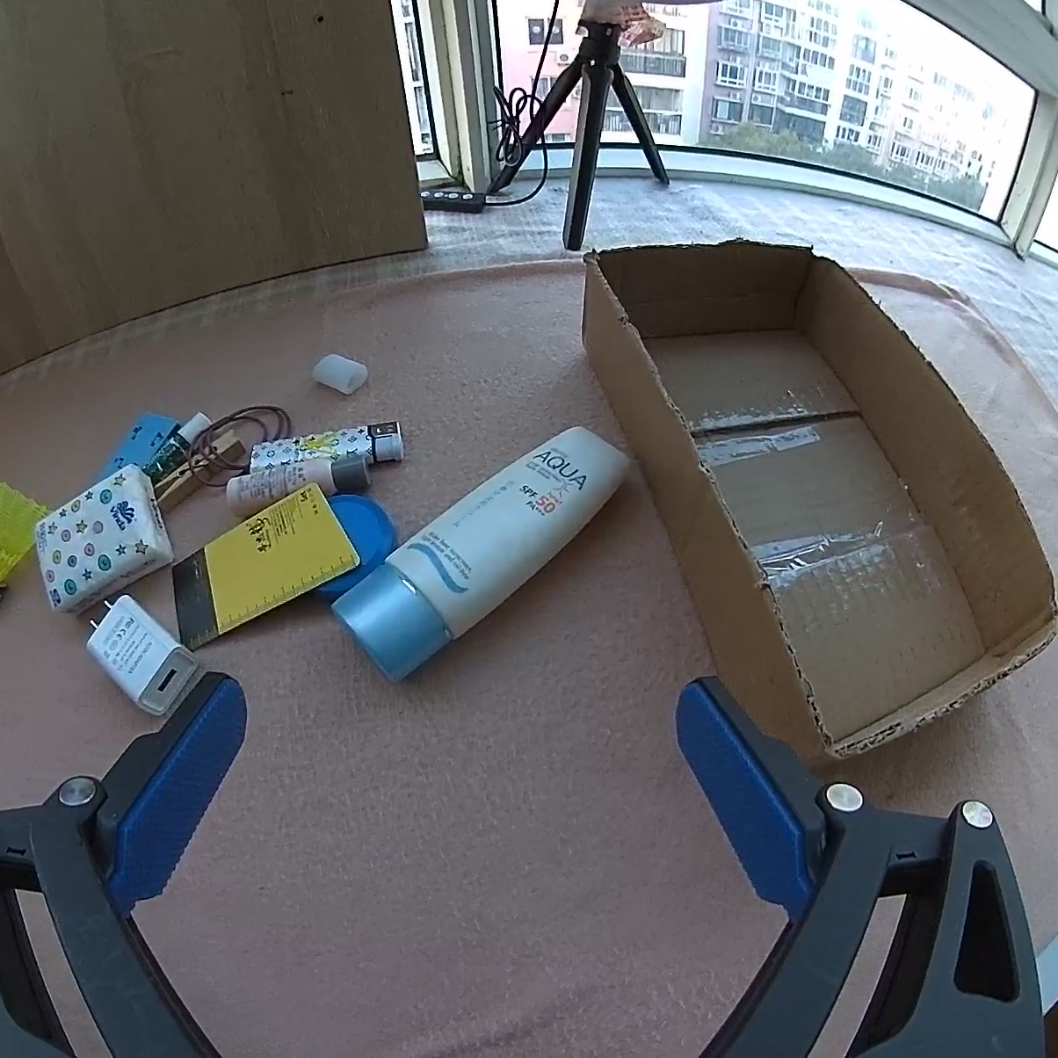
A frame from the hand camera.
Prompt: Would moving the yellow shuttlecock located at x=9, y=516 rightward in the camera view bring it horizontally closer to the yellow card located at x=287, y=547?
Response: yes

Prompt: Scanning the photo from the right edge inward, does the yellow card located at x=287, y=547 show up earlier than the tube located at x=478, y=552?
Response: no

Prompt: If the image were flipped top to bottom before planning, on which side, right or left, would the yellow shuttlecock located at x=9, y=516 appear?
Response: left

